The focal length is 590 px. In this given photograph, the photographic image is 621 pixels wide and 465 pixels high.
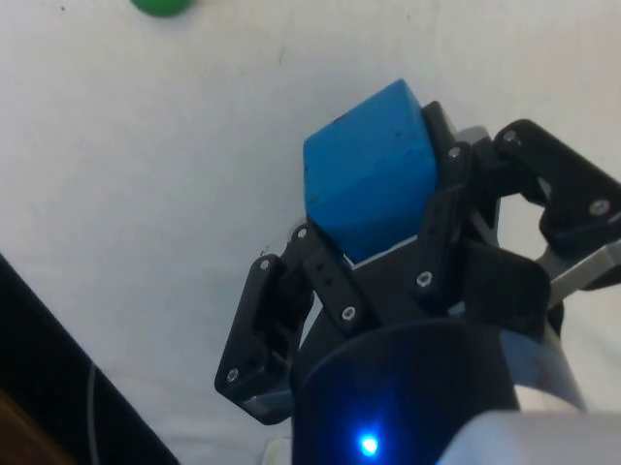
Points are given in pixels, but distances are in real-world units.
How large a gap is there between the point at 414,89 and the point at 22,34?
0.852 feet

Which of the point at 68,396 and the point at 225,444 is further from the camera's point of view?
the point at 68,396

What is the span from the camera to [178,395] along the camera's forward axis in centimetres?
64.7

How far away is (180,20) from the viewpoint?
372 mm

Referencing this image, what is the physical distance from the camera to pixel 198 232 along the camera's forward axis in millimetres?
488

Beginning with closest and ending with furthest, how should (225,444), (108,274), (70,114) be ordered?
(70,114), (108,274), (225,444)

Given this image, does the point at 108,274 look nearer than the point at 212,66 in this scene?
No

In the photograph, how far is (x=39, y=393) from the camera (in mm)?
809

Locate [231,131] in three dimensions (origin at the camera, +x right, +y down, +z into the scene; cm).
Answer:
(-5.8, -8.0, 42.0)

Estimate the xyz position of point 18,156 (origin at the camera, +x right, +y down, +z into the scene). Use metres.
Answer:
(-0.225, -0.067, 0.457)

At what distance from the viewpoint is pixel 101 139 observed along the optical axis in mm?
439

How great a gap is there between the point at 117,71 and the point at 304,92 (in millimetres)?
126

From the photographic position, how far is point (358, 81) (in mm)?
386

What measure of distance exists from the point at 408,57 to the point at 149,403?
0.479 metres

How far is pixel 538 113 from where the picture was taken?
0.388 meters

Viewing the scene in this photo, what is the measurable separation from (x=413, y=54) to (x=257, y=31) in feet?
0.324

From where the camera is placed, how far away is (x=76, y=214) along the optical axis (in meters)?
0.490
